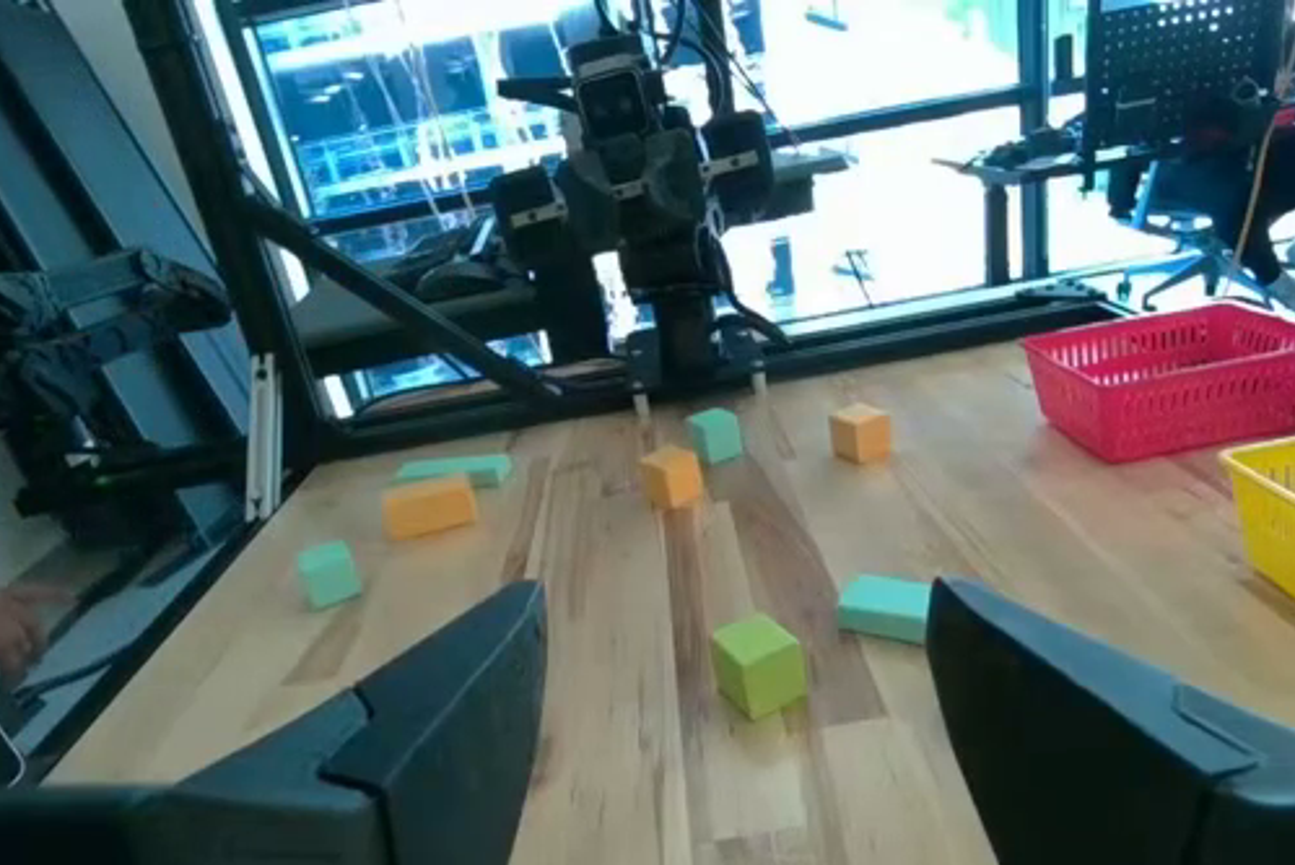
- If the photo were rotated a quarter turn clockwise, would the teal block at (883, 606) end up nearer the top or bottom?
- bottom
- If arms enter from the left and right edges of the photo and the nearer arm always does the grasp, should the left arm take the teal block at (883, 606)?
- no
